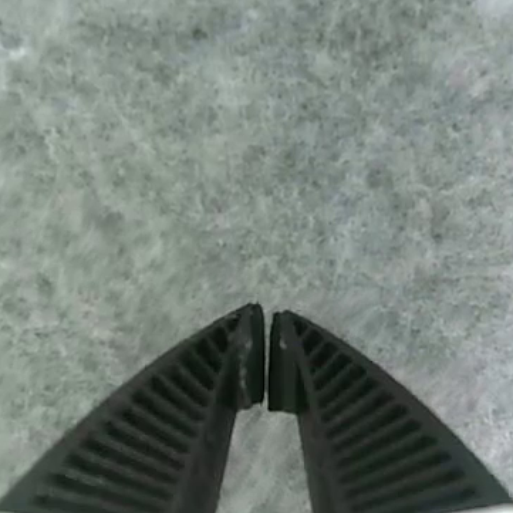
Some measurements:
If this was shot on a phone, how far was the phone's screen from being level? About 9°
